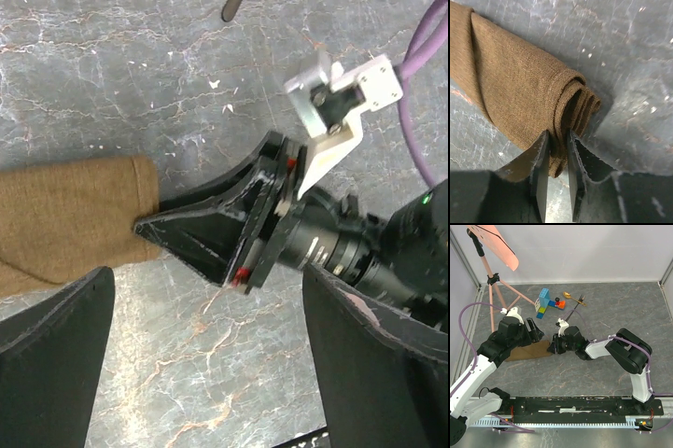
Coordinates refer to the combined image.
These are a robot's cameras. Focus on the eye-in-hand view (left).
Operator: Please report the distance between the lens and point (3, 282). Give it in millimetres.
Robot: 264 mm.
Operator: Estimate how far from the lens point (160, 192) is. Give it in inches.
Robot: 13.2 in.
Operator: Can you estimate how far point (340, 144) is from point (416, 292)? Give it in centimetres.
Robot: 10.2 cm.
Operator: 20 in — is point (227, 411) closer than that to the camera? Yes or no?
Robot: Yes.
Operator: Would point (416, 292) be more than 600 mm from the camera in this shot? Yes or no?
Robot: No.
